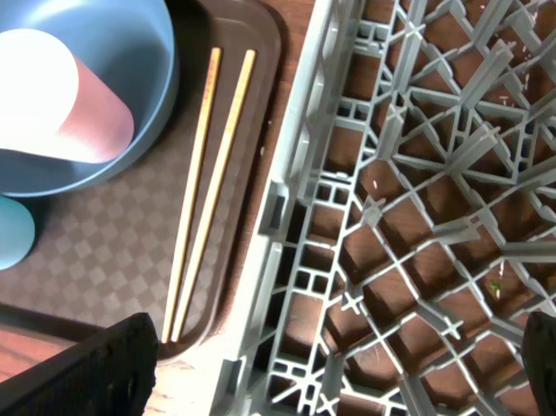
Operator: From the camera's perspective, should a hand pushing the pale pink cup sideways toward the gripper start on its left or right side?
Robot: Left.
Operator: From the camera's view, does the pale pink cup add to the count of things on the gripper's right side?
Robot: No.
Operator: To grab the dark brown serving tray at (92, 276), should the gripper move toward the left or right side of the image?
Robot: Left.
